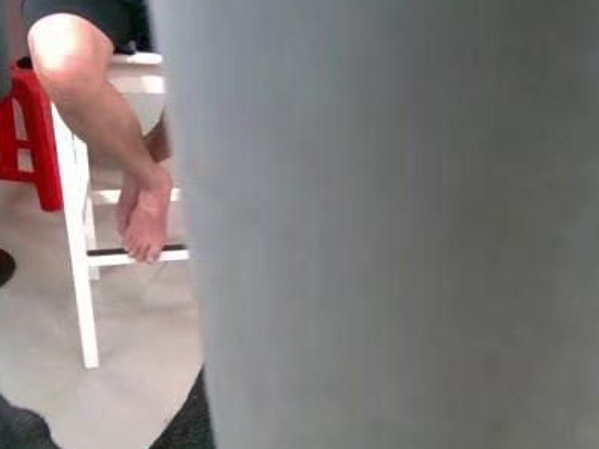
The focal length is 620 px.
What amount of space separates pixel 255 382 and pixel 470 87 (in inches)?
1.28

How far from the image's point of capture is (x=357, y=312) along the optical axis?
0.049m

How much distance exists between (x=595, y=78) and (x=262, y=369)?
3.6 centimetres

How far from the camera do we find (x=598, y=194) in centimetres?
4.2

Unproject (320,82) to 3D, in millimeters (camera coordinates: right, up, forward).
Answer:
(2, 10, 44)

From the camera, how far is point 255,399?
0.057m

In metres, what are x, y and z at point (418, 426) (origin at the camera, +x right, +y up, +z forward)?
(0.010, -0.017, 0.050)

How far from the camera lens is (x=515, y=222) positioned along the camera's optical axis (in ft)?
0.140

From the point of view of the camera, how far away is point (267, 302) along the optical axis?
0.054 m

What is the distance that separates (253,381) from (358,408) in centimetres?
1.1

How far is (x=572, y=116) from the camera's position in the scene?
0.132ft

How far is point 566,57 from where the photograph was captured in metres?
0.040

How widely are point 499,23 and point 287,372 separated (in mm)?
33

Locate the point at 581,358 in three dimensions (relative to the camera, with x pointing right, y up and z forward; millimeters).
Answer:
(21, -10, 45)

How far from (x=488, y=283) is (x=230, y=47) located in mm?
26

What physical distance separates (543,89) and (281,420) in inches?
1.41

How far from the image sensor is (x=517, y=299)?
0.147 ft

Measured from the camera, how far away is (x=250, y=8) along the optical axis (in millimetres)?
46
